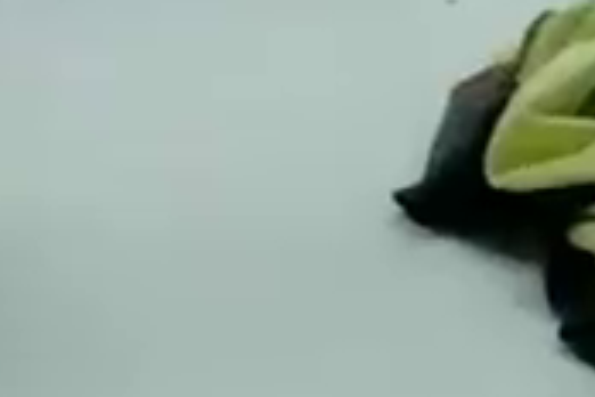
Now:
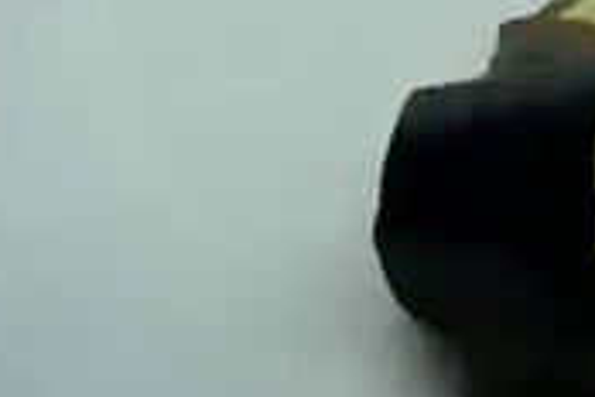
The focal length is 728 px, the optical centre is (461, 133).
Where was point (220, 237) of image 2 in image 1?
[100, 220]
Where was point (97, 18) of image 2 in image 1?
[67, 98]
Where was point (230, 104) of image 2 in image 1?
[131, 153]
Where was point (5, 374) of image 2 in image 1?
out of view
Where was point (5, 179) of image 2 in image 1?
out of view
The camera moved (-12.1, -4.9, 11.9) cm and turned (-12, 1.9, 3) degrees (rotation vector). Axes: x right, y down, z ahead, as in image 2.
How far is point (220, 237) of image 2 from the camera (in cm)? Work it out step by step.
Match in image 1: (100, 220)
Lens distortion: too large to triangulate
Depth ≈ 21.9 cm
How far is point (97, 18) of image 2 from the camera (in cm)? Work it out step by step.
Match in image 1: (67, 98)
Lens distortion: too large to triangulate
Depth ≈ 32.8 cm
